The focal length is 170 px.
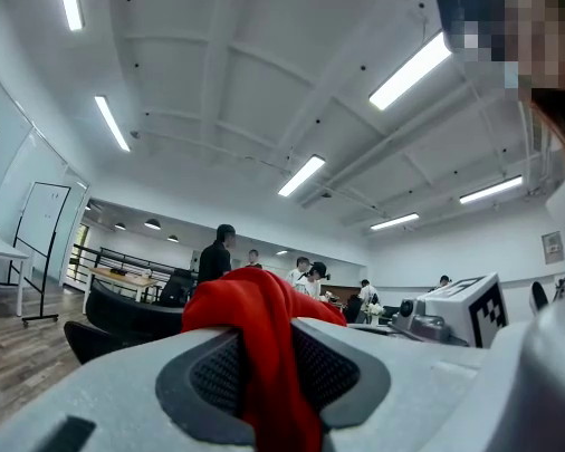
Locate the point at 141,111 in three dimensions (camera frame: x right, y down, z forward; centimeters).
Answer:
(-275.9, -238.2, 238.2)

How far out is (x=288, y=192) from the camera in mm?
3188

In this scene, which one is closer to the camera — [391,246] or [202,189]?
[202,189]

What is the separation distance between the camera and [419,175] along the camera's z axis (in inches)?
119.91

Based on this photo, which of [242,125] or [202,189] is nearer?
[242,125]

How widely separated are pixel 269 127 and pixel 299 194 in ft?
7.213

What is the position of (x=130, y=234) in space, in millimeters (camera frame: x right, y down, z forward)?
(-6684, 294, 5789)

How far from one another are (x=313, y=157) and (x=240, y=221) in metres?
2.596

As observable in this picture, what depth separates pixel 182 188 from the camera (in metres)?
3.751

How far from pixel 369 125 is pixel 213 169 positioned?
145.10 inches

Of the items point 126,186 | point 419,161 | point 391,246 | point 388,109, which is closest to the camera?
point 388,109

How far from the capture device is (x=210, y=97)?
2379 millimetres

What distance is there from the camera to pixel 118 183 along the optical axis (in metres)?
3.070

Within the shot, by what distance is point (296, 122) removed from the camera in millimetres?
2640

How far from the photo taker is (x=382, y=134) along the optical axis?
8.317 feet

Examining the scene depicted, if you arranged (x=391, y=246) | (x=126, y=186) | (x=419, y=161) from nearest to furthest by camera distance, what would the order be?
1. (x=419, y=161)
2. (x=126, y=186)
3. (x=391, y=246)

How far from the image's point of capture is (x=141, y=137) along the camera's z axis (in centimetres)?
295.7

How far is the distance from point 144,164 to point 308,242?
498.6 cm

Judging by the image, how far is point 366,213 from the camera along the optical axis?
481.8 cm

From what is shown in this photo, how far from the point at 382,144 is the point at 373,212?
2.516 meters

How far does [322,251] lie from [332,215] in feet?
4.191

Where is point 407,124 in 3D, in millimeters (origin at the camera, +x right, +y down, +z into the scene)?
(1859, -1528, 2032)

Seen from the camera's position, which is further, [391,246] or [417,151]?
[391,246]
